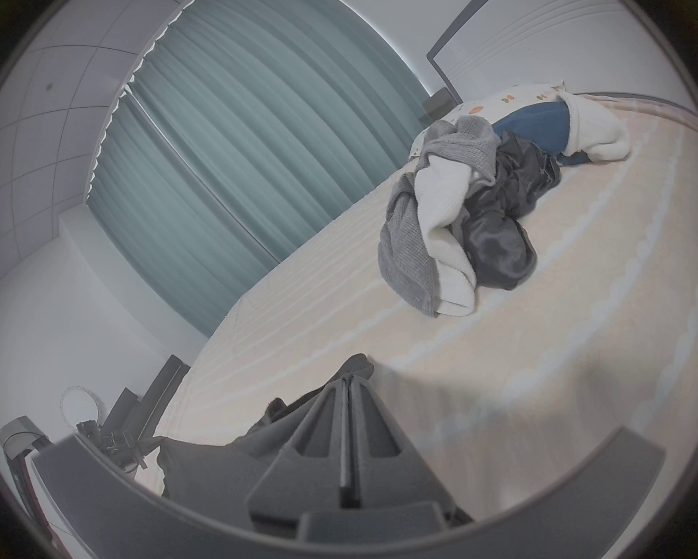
Operator: From where this photo was taken, how far away is the spot at pixel (423, 278)?
A. 8.7 centimetres
B. 18.8 centimetres
Robot: B
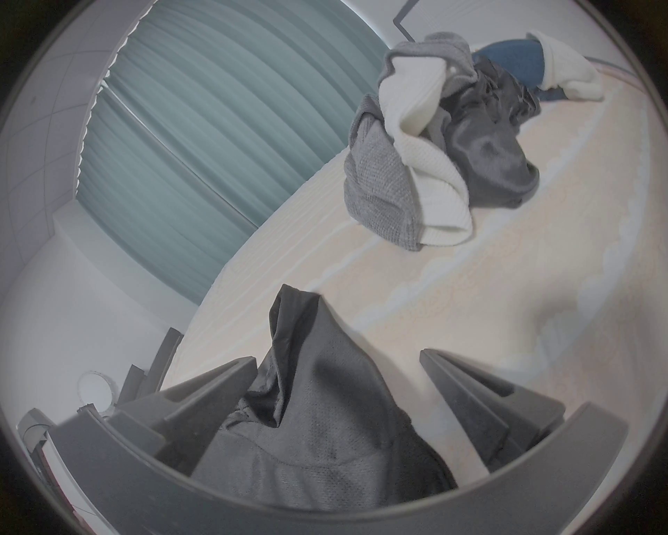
Operator: From where this photo was taken, how far away is the spot at pixel (408, 205)?
A. 37.2 centimetres
B. 20.8 centimetres
C. 66.6 centimetres
D. 11.6 centimetres
Robot: D
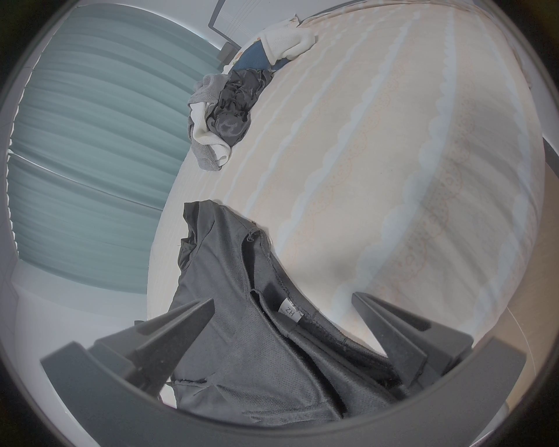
Operator: From where this photo was taken, how far away is the spot at pixel (230, 191)?
A. 24.9 centimetres
B. 15.7 centimetres
Robot: A
